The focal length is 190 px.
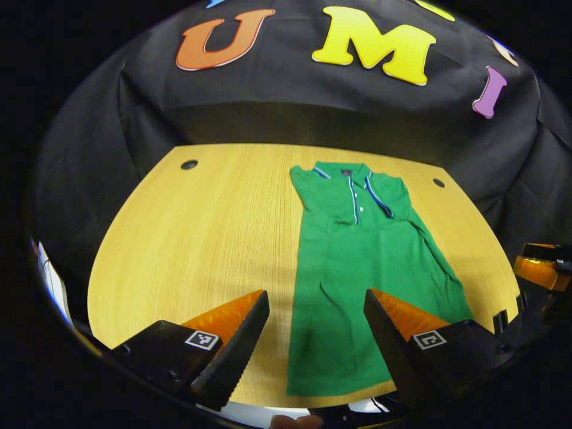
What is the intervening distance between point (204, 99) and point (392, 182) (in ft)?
2.046

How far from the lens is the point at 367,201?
1.354ft

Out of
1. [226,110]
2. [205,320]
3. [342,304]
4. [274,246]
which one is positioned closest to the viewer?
[205,320]

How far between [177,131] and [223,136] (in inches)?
7.07

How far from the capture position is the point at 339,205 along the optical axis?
0.397m

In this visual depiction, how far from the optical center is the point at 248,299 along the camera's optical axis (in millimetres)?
130

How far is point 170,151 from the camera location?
22.66 inches

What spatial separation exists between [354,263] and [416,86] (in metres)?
0.591

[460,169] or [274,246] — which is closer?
[274,246]

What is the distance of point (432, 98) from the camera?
13.64 inches

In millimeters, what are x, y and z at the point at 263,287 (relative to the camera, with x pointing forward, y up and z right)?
(263, -121, -37)

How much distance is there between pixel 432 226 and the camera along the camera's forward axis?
0.354m

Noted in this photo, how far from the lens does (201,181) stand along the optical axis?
0.447 metres

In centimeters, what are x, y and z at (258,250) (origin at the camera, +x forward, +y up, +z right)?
(31.0, -6.7, -4.6)

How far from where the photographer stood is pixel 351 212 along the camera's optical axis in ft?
1.260

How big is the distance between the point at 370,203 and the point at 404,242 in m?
0.133

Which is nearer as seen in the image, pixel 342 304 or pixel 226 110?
pixel 342 304
